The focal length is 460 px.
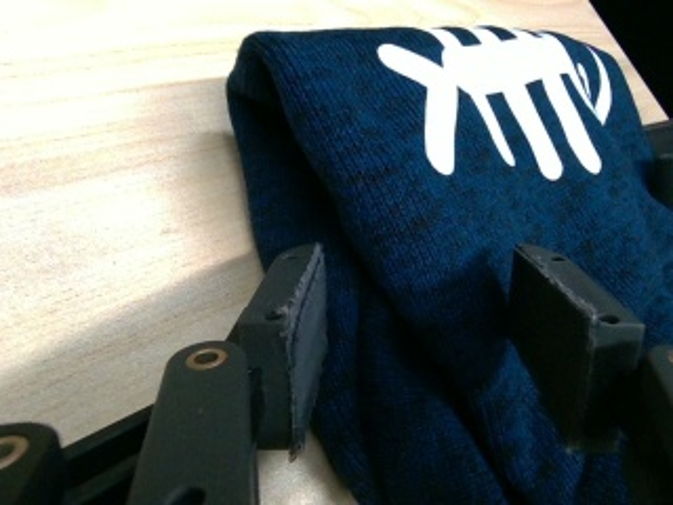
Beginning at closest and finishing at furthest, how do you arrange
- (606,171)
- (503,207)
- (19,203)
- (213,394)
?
(213,394) → (19,203) → (503,207) → (606,171)

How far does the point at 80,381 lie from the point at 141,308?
0.71 inches

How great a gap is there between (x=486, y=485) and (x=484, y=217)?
0.062 meters

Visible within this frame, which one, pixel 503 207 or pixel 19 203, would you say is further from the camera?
pixel 503 207

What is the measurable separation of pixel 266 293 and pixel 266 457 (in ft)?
0.145

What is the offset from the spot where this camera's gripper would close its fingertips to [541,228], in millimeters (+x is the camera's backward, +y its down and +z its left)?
(-6, -14, -35)

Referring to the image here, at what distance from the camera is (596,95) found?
0.609ft

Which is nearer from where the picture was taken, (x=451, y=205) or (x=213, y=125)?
(x=451, y=205)

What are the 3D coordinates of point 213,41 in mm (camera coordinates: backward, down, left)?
(-142, -64, 37)

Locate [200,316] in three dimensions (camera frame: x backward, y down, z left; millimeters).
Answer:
(-107, 15, 30)

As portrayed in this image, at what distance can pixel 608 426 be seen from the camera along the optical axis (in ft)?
0.220

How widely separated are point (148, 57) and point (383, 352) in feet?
0.329

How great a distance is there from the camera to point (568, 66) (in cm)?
15.8

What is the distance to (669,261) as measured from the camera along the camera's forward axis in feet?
0.566

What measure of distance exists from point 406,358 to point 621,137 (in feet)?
0.562

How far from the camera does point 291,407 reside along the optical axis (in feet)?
0.232

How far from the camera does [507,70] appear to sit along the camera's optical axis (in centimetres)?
13.9

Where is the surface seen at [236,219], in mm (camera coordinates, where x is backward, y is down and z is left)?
(-121, -8, 26)

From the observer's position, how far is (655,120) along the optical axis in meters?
0.338

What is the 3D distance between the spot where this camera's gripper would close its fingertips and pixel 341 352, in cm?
2.6

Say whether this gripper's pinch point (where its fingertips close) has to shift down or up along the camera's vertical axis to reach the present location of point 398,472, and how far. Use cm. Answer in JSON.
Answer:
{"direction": "down", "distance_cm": 4.1}

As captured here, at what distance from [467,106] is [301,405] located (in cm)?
9.3

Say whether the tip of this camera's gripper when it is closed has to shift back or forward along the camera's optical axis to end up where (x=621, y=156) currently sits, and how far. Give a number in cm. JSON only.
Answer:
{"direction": "forward", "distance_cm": 4.0}

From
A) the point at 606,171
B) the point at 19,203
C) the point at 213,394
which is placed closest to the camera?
the point at 213,394

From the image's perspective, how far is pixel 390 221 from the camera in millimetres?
101

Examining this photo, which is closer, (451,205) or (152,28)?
(451,205)

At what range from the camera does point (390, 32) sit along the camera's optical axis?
0.124m
